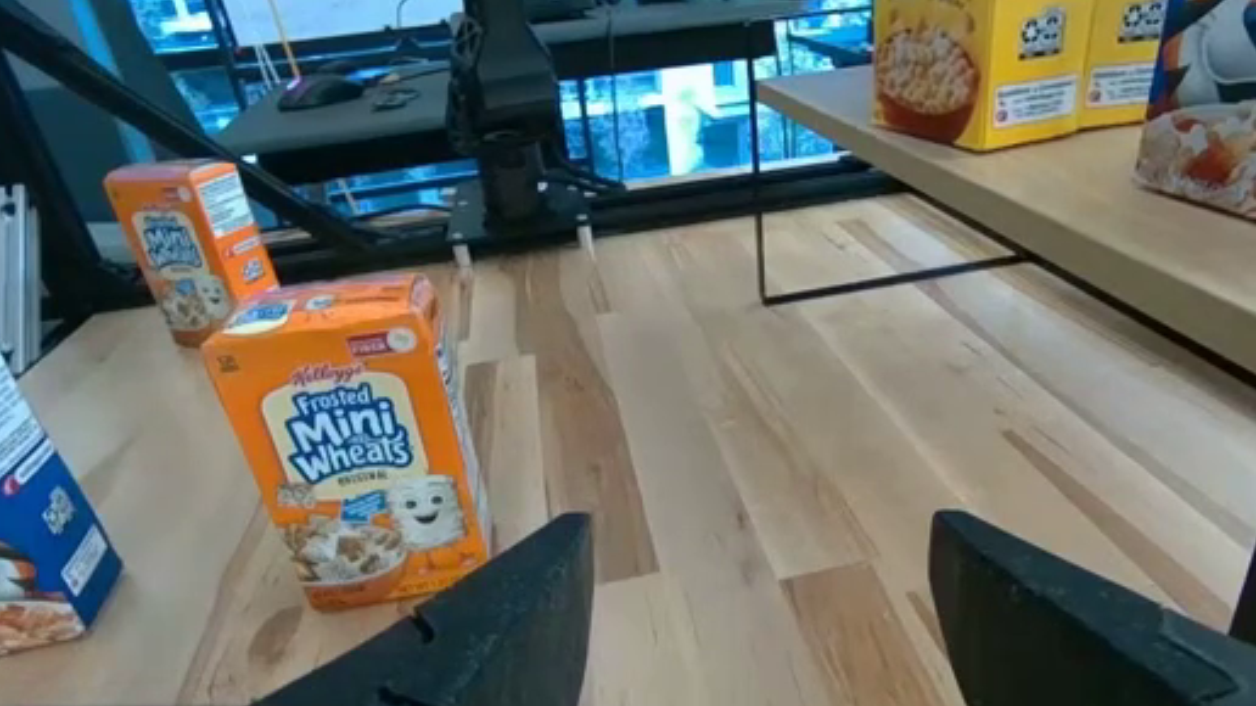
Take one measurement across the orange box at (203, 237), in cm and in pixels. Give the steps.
Actual size ~ 8.5 cm
Opposite edges: (140, 264), (252, 217)
Size in pixels = sqrt((252 - 140)**2 + (264 - 217)**2) = 121 px
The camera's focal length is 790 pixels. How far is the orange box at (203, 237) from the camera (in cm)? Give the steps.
Distance = focal length * actual size / size in pixels = 790 * 8.5 / 121 = 55.5 cm
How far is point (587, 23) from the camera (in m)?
1.055
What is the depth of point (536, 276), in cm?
64.1
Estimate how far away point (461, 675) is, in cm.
6.4
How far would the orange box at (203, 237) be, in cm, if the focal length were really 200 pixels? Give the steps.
Distance = focal length * actual size / size in pixels = 200 * 8.5 / 121 = 14.0 cm
